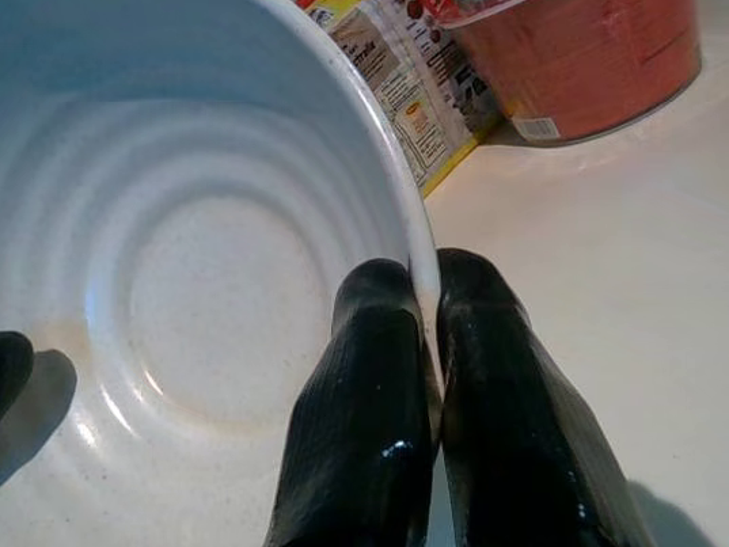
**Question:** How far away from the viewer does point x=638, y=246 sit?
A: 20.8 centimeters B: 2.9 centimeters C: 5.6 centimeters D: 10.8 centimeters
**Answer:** A

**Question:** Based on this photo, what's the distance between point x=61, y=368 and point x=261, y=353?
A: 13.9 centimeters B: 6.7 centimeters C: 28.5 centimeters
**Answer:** B

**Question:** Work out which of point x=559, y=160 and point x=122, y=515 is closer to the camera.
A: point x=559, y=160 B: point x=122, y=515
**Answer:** B

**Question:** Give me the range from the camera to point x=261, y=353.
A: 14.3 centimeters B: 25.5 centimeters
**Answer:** A

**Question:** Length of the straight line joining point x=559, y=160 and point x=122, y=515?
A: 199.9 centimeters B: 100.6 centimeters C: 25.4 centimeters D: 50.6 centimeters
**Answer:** C

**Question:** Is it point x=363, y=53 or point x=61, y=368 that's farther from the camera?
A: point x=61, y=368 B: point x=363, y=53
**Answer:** B

